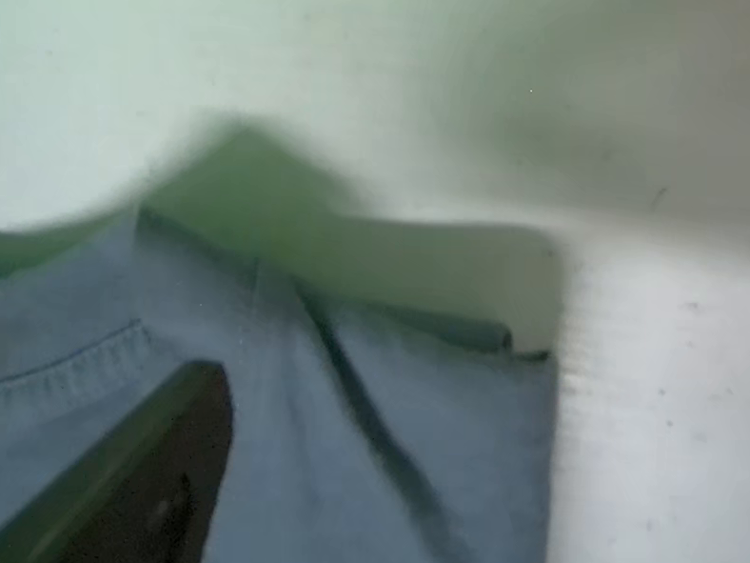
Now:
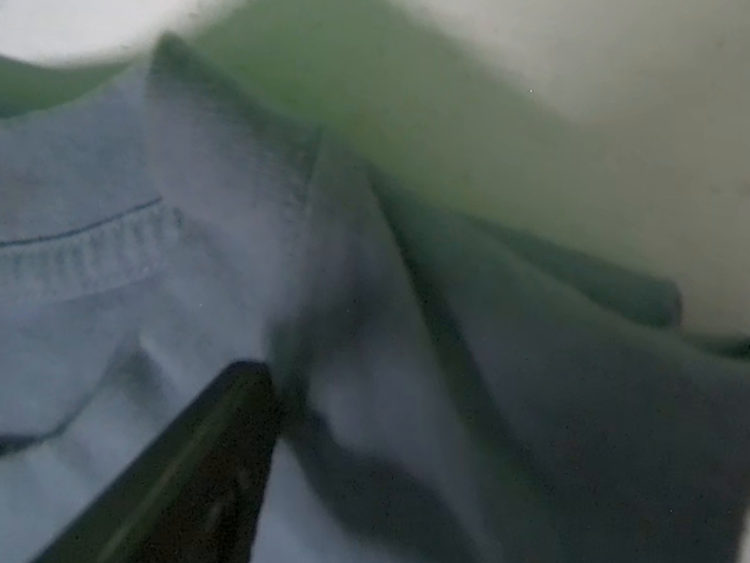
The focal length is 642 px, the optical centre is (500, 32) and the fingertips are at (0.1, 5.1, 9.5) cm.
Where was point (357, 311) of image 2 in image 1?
[289, 381]
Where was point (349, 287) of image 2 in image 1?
[283, 364]
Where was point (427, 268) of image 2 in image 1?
[340, 343]
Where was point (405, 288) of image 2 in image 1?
[325, 359]
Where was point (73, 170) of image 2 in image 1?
[57, 312]
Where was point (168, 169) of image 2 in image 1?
[148, 300]
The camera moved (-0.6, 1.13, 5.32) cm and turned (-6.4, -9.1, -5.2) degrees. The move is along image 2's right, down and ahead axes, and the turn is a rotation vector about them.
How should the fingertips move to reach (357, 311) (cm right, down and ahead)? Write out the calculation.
In image 1: (289, 381)
Lens distortion: small, but non-square pixels can throw off triangulation
Depth by eye ≈ 9.0 cm
Right of the camera ≈ -2.0 cm
Down from the camera ≈ 3.6 cm
Offset = (right, down, depth) - fingertips = (-2.0, 3.6, 9.0) - (0.1, 5.1, 9.5) = (-2.1, -1.5, -0.5) cm
Between the fingers? maybe
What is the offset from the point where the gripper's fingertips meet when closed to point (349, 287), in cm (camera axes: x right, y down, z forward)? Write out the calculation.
In image 1: (283, 364)
Lens distortion: small, but non-square pixels can throw off triangulation
Depth by eye ≈ 9.0 cm
Right of the camera ≈ -2.1 cm
Down from the camera ≈ 3.3 cm
Offset = (right, down, depth) - fingertips = (-2.1, 3.3, 9.0) - (0.1, 5.1, 9.5) = (-2.2, -1.8, -0.5) cm
Between the fingers? maybe
